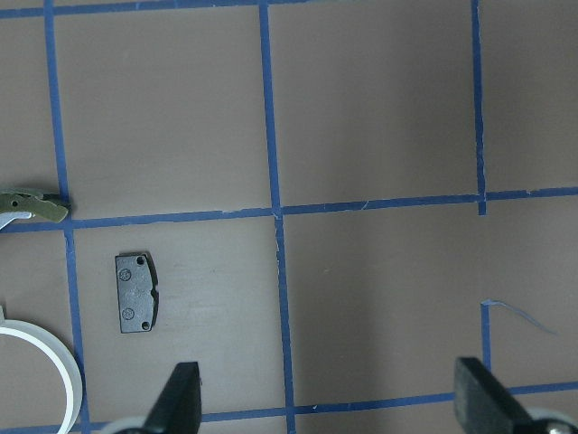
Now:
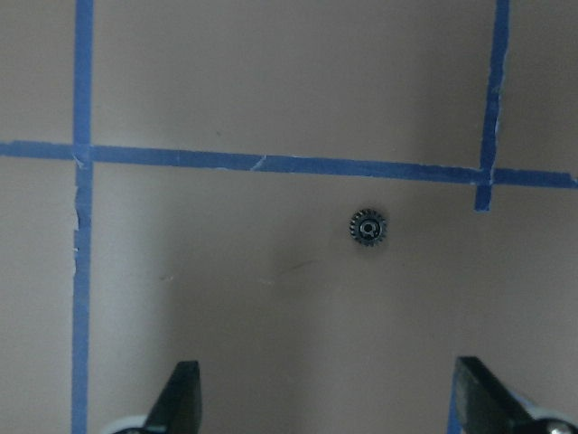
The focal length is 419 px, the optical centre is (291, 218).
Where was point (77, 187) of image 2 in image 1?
[275, 229]
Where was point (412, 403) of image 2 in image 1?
[461, 323]
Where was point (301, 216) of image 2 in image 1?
[389, 229]
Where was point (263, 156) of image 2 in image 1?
[367, 201]
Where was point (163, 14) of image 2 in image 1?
[311, 139]
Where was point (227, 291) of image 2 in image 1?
[356, 273]
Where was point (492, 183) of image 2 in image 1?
[486, 200]
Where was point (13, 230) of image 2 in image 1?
[245, 254]
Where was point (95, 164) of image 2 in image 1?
[283, 216]
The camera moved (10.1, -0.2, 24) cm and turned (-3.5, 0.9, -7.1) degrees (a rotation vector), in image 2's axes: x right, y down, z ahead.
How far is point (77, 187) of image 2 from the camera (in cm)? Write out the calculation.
Match in image 1: (275, 229)
Lens distortion: small
With the camera's turn undone = (275, 229) rotated by (3.5, -0.9, 7.1) degrees = (269, 201)
Shift in x = 269 − 77 = 192 px
Pixels from centre = 269 − 291 = -22 px
Depth = (focal length × move right − pixels from centre × move ahead) ÷ shift = (419 × 10.1 − (-22) × 24) ÷ 192 = (4231.9 − (-528)) ÷ 192 = 4759.9 ÷ 192 = 24.8 cm
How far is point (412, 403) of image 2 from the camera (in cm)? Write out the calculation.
Match in image 1: (461, 323)
Lens distortion: small
With the camera's turn undone = (461, 323) rotated by (3.5, -0.9, 7.1) degrees = (439, 315)
Shift in y = 315 − 403 = -88 px
Pixels from centre = 315 − 218 = 97 px
Depth = (focal length × move down − pixels from centre × move ahead) ÷ shift = (419 × (-0.2) − 97 × 24) ÷ (-88) = (-83.8 − 2328) ÷ (-88) = -2411.8 ÷ (-88) = 27.4 cm
